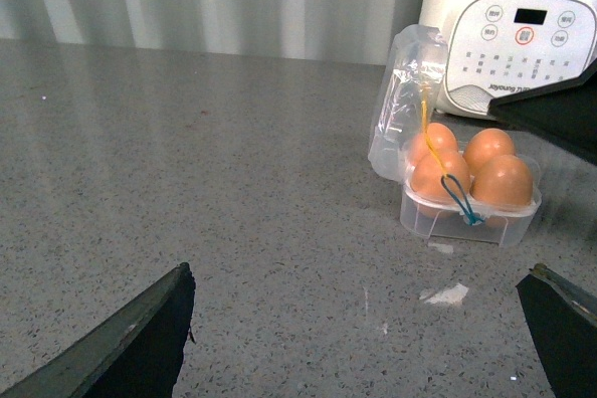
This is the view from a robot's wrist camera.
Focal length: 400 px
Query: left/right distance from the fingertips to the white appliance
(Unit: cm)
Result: Right: 20.3 cm.
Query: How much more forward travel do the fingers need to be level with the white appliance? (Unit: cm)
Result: 38.8 cm.
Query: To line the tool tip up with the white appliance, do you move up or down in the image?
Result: Up.
